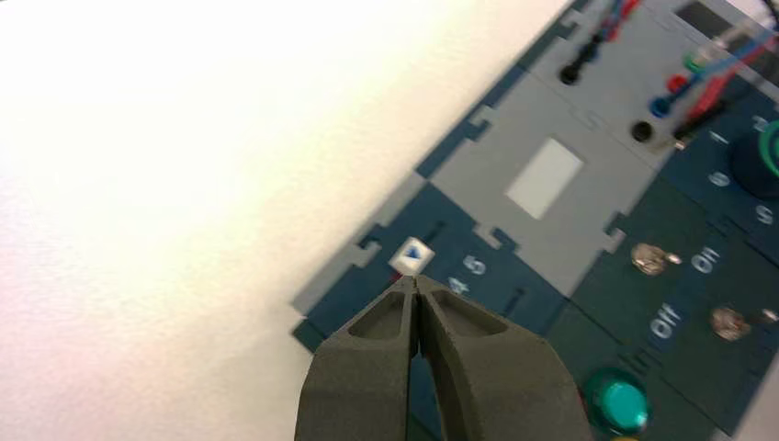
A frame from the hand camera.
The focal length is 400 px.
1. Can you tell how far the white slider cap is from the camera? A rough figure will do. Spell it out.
twenty centimetres
